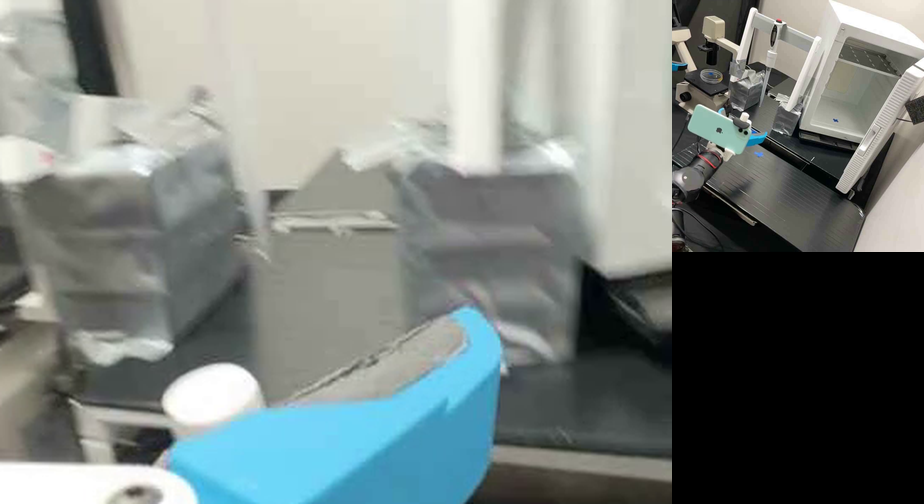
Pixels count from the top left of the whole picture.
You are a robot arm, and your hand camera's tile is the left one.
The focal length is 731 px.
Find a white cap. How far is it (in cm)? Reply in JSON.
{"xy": [211, 398], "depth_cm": 32.4}
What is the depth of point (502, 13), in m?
0.34
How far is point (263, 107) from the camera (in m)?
1.13
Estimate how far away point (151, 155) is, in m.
0.44
